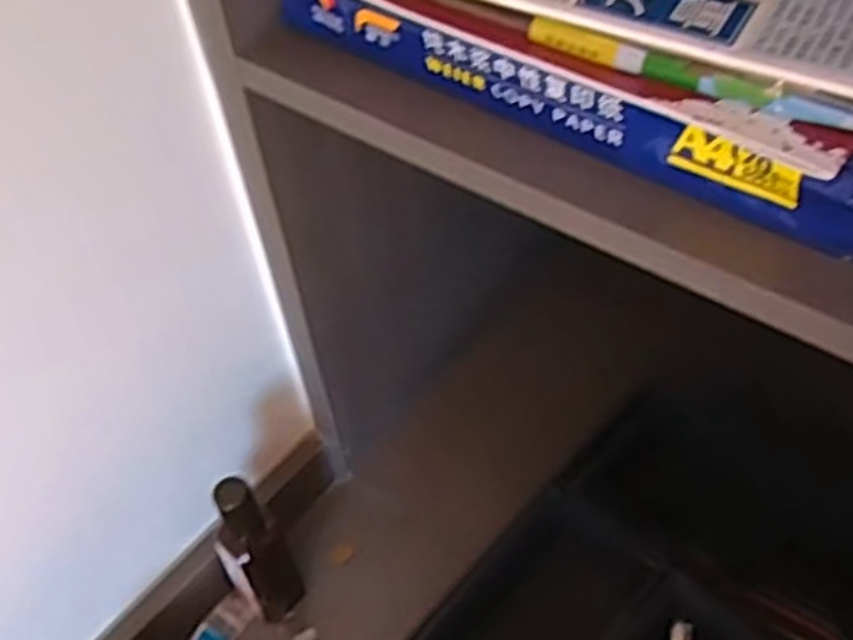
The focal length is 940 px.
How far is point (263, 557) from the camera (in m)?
0.606
